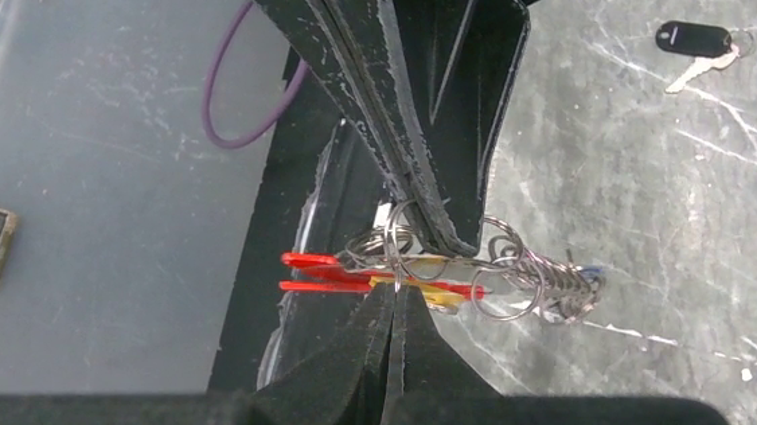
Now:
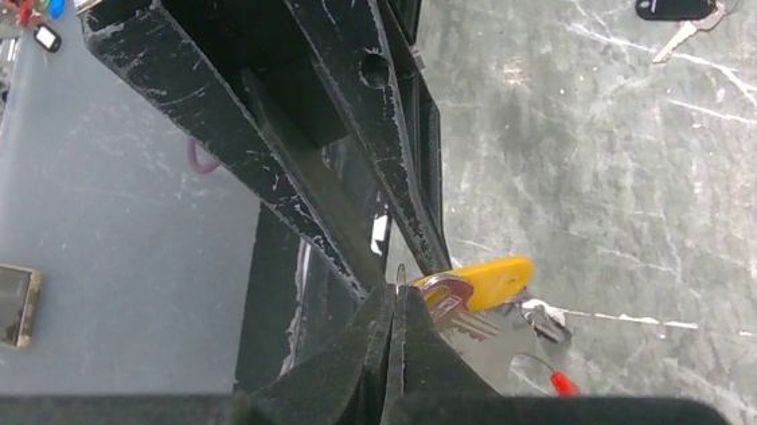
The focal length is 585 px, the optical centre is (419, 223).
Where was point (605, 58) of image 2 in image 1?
[621, 81]
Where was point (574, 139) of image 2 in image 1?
[583, 154]
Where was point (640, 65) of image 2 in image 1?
[653, 92]
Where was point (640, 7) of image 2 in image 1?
[660, 37]
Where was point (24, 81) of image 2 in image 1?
[13, 13]
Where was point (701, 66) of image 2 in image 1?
[709, 102]
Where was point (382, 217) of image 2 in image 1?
[386, 204]
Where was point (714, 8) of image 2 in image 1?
[729, 49]
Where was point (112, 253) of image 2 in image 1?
[97, 205]
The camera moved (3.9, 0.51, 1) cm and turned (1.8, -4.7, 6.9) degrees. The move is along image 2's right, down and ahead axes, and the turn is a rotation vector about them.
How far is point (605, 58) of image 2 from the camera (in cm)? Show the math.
Match in image 1: (621, 81)
Lens distortion: small
Corrected for the turn = (621, 81) rotated by (-1.8, 4.7, -6.9) degrees = (656, 70)
Shift in x = 656 - 605 = 51 px
Pixels from centre = 656 - 419 = 237 px
Depth = (focal length * move right - pixels from centre * move ahead) / shift = (585 * 3.9 - 237 * 1) / 51 = (2281.5 - 237) / 51 = 2044.5 / 51 = 40.1 cm
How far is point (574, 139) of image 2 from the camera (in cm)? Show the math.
Match in image 1: (583, 154)
Lens distortion: small
Corrected for the turn = (583, 154) rotated by (-1.8, 4.7, -6.9) degrees = (627, 148)
Shift in x = 627 - 574 = 53 px
Pixels from centre = 627 - 419 = 208 px
Depth = (focal length * move right - pixels from centre * move ahead) / shift = (585 * 3.9 - 208 * 1) / 53 = (2281.5 - 208) / 53 = 2073.5 / 53 = 39.1 cm
